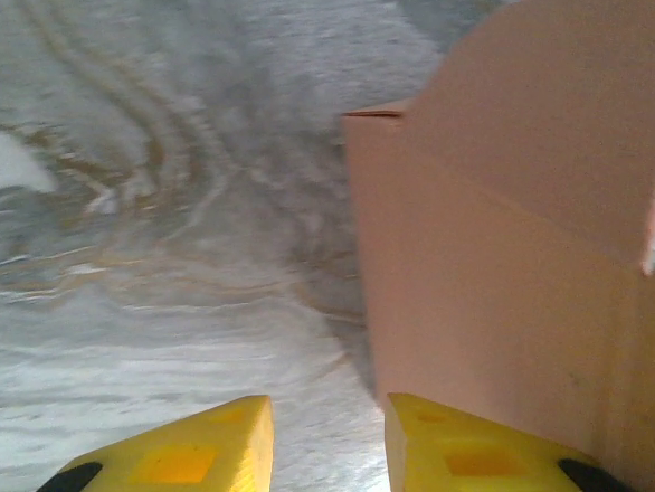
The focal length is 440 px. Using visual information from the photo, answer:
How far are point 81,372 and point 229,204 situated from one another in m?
0.077

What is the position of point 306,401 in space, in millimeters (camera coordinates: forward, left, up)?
(204, 10, -73)

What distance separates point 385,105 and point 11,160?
13.2 cm

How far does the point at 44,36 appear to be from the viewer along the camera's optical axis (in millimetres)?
118

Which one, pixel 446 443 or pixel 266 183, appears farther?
pixel 266 183

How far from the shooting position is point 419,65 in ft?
0.611

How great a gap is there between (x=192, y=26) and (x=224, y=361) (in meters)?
0.122

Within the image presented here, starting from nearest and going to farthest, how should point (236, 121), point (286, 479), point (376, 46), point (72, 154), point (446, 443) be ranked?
point (446, 443), point (72, 154), point (236, 121), point (376, 46), point (286, 479)

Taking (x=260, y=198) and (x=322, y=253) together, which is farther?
(x=322, y=253)

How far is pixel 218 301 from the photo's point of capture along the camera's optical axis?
16.7cm

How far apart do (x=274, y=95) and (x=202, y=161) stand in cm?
3.5

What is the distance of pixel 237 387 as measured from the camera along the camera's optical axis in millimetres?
182

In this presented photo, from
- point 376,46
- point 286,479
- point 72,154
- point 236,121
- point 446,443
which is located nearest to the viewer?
point 446,443

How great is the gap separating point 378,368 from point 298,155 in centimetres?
11.1

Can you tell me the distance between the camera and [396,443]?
79 mm

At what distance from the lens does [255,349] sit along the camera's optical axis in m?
0.181

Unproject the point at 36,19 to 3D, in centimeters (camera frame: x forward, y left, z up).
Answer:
(11.7, 7.8, 6.1)

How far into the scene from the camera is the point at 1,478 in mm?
142

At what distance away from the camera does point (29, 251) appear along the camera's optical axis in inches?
5.10

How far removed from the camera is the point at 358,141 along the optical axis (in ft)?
0.543

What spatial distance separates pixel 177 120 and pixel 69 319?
7.4cm

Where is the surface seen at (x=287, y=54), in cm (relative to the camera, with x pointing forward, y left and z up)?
(15.5, 1.4, 6.8)
